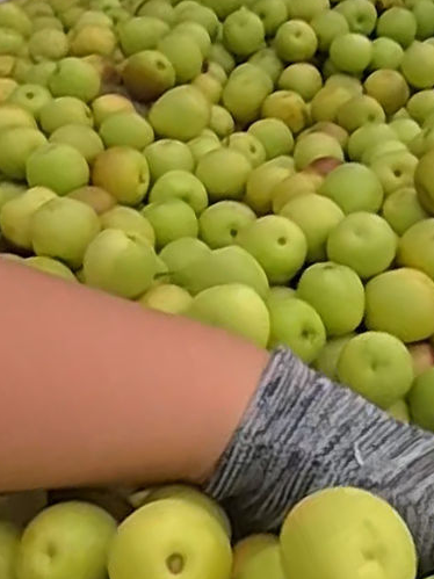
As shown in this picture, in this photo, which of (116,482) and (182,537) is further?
(116,482)

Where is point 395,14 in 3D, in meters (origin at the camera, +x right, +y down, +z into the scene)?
(0.142, -0.218, 0.648)

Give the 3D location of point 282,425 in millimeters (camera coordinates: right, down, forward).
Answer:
(20, 41, 254)

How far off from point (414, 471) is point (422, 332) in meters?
0.152

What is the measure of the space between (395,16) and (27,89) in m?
0.303

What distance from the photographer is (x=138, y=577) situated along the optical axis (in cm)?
22.6

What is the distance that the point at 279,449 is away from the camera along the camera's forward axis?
0.832 feet

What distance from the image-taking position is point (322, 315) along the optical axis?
365 millimetres

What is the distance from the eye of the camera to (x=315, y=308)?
364mm

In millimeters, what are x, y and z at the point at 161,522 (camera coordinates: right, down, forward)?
(-15, 62, 229)

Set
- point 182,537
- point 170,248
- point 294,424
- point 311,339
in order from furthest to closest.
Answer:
point 170,248 → point 311,339 → point 294,424 → point 182,537

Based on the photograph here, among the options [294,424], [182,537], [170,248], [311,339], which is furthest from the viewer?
[170,248]

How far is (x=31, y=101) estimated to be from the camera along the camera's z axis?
52.3cm

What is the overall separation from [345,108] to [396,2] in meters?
0.171

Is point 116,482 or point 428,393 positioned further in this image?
point 428,393

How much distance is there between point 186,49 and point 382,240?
261mm

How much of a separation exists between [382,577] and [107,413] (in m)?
0.094

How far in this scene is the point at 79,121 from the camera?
0.501 metres

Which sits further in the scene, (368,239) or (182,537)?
(368,239)

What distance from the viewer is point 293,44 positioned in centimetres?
61.4

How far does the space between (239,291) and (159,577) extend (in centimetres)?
13.7

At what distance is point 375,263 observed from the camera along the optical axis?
1.253ft

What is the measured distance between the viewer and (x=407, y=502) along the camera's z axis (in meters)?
0.229
